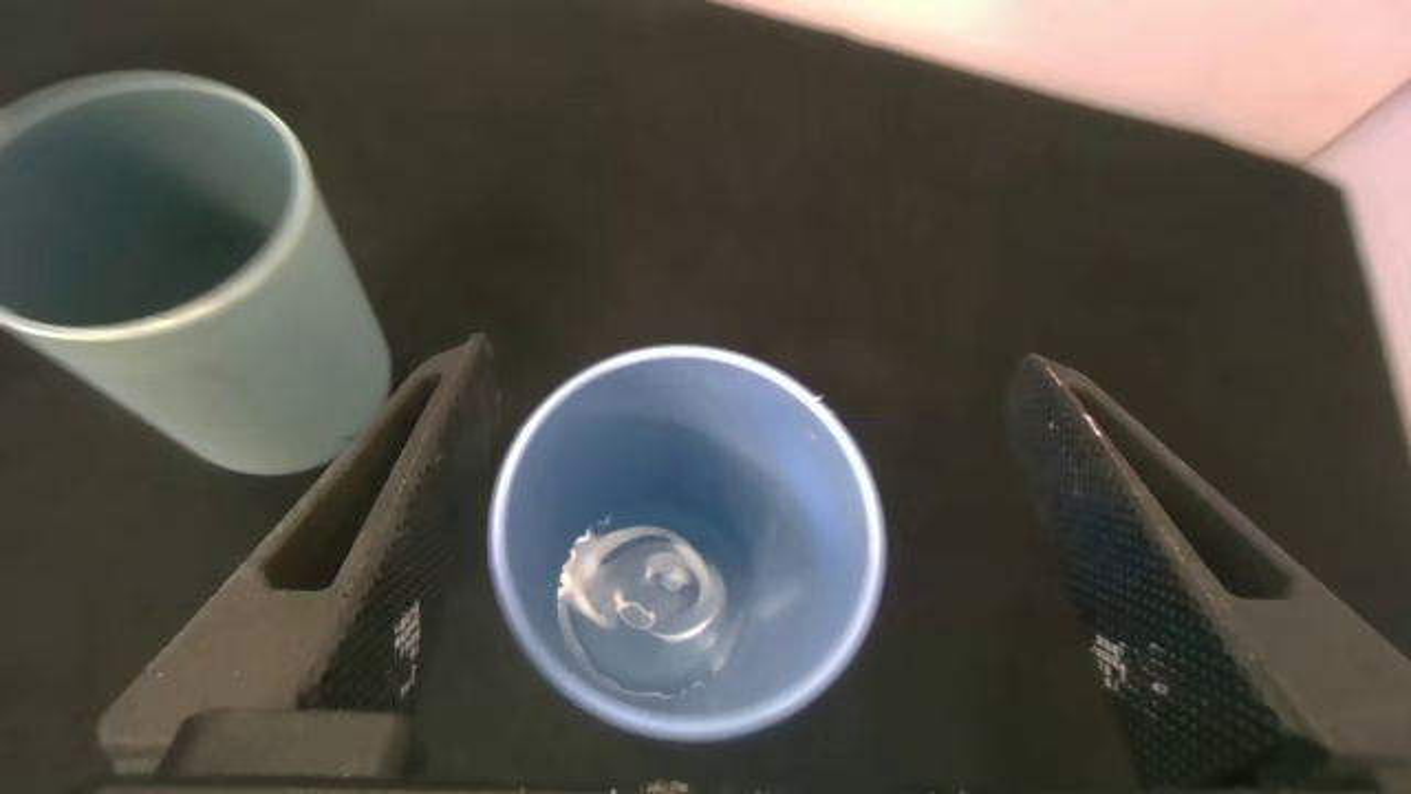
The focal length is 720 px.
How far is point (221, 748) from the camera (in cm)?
6.3
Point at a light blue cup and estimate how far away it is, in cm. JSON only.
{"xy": [688, 532], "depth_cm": 23.5}
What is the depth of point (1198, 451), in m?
0.291
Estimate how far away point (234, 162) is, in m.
0.188
